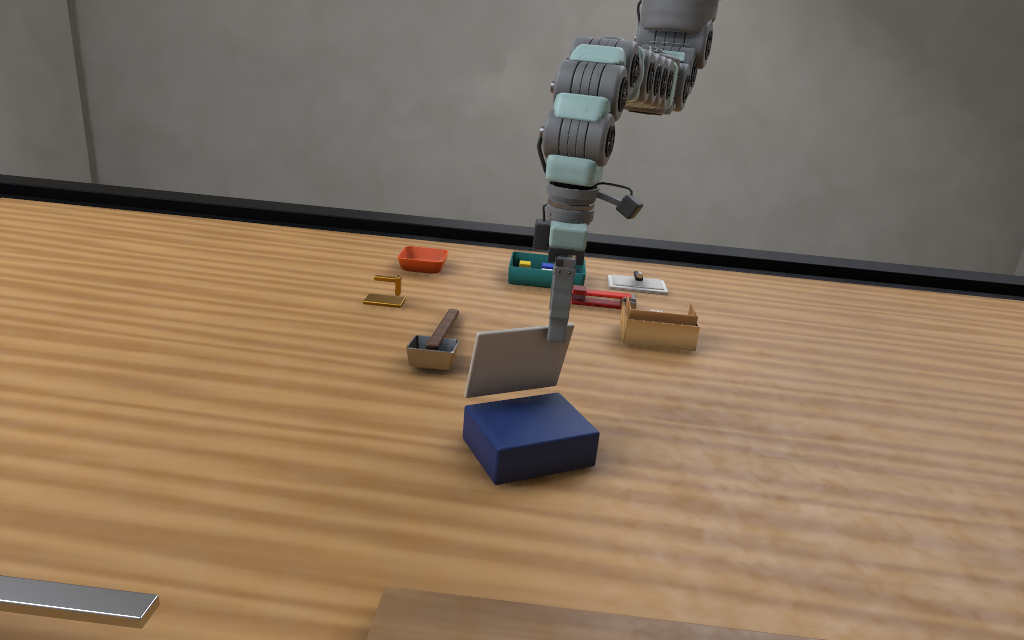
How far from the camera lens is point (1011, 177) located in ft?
14.13

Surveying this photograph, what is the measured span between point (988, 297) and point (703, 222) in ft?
9.01

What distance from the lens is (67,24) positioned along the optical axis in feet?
13.99

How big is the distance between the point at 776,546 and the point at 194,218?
172.0cm

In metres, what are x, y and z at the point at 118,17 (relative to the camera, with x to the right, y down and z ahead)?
(-2.450, -1.883, 4.365)

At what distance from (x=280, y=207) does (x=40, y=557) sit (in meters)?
1.42

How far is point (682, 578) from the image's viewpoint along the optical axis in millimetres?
762

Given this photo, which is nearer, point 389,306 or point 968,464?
point 968,464

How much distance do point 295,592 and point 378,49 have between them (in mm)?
4150

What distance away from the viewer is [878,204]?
442.6cm

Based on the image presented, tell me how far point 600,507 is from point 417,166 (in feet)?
12.99

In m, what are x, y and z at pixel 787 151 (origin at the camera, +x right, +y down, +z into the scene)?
(1.710, -1.046, 4.352)

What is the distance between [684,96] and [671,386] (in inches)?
23.34

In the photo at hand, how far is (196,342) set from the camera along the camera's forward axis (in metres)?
1.21

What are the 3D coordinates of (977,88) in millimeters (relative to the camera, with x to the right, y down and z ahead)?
(2750, -1367, 4142)

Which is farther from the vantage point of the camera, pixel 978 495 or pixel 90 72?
pixel 90 72

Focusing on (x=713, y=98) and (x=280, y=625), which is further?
(x=713, y=98)

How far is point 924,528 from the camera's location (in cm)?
88.3

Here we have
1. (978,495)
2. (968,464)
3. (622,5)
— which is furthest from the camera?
(622,5)

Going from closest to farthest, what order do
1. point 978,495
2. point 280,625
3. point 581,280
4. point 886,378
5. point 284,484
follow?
point 280,625
point 284,484
point 978,495
point 886,378
point 581,280

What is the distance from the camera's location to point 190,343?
1.20m

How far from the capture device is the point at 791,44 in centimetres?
413.2

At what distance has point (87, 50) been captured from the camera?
445.2 cm
